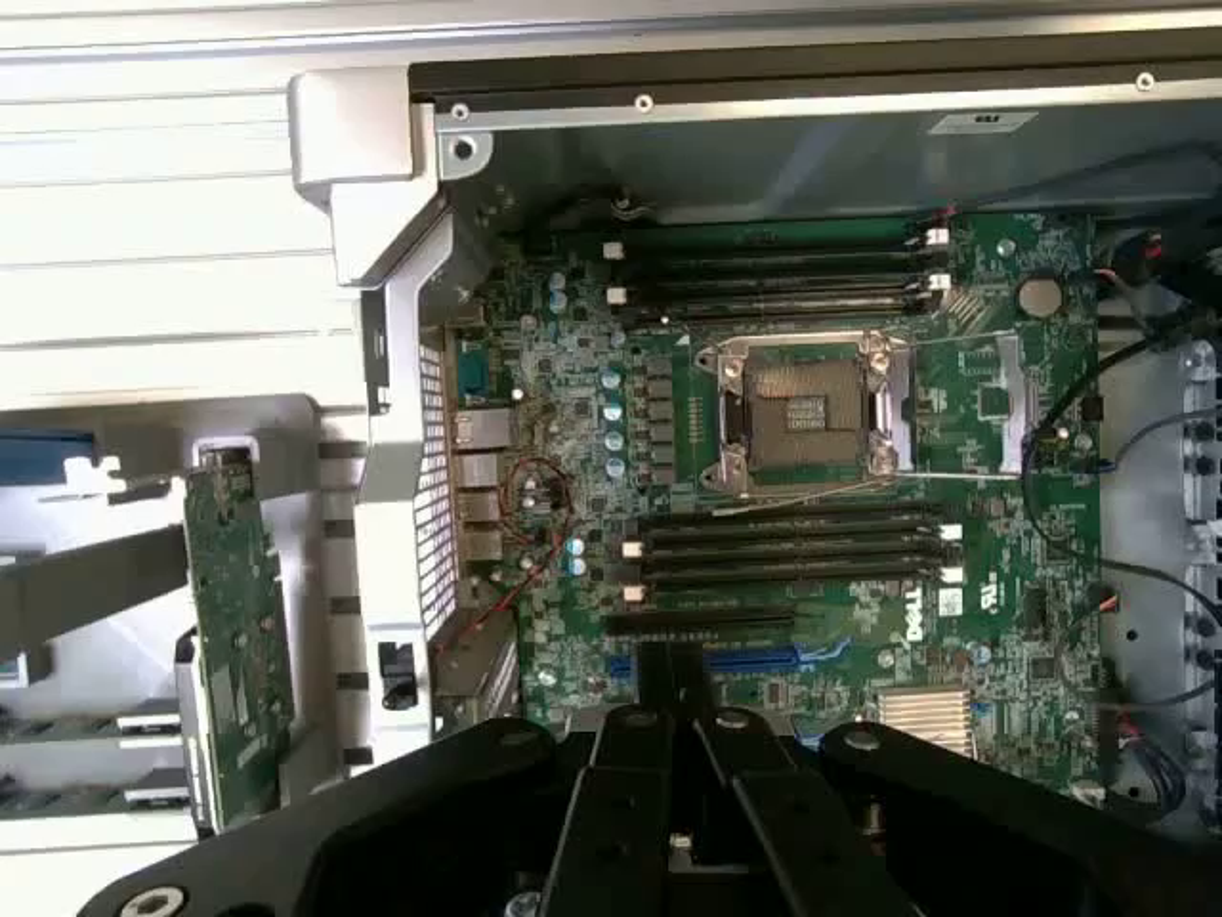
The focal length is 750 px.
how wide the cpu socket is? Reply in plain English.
About 8.5 cm, judging by the image.
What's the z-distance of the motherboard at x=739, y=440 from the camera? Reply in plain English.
The camera is 35.5 cm from the motherboard at x=739, y=440.
